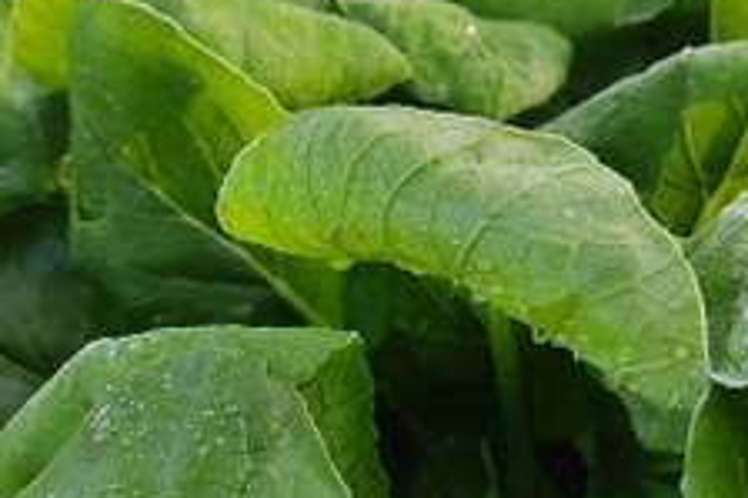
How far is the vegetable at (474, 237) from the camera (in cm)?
43.0
